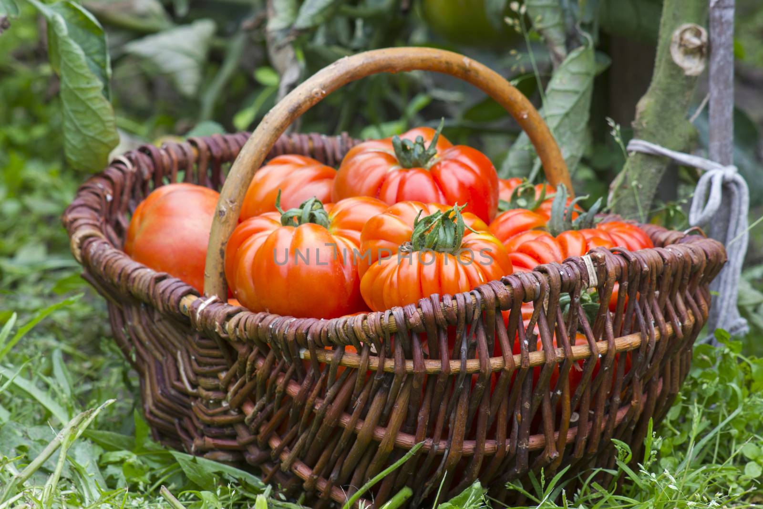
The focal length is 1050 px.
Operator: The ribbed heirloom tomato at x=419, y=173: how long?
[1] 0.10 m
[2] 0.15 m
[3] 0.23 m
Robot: 1
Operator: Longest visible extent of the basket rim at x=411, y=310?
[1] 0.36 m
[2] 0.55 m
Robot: 1
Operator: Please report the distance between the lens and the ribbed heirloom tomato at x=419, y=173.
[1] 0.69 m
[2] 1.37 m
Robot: 1
